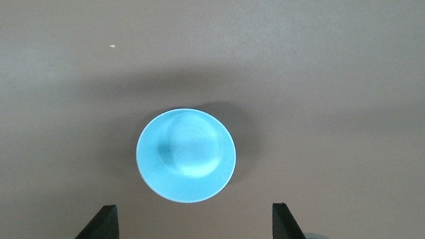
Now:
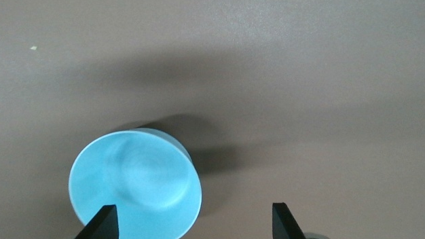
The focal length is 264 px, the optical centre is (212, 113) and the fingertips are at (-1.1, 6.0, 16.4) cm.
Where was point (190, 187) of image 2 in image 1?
[222, 161]
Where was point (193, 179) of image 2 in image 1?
[224, 155]
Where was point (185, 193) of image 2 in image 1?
[218, 165]
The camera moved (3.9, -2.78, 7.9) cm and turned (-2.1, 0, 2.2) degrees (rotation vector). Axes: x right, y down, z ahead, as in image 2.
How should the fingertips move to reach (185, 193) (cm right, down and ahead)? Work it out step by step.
Match in image 1: (218, 165)
Lens distortion: small
Corrected for the turn = (218, 165) rotated by (2.1, 0, -2.2) degrees = (220, 155)
Shift in y = 155 - 193 = -38 px
Pixels from centre = 155 - 113 = 42 px
Depth = (focal length · move down - pixels from centre · move ahead) / shift = (264 · (-2.78) - 42 · 7.9) / (-38) = (-733.92 - 331.8) / (-38) = -1065.72 / (-38) = 28.0 cm
Right of the camera = (x - centre x) · depth / focal length = (185 - 212) · 28.0 / 264 = -2.9 cm
Down from the camera = (y - centre y) · depth / focal length = (193 - 113) · 28.0 / 264 = 8.5 cm
Offset = (right, down, depth) - fingertips = (-2.9, 8.5, 28.0) - (-1.1, 6.0, 16.4) = (-1.8, 2.5, 11.6) cm
Would closing now pinch that exact spot? no
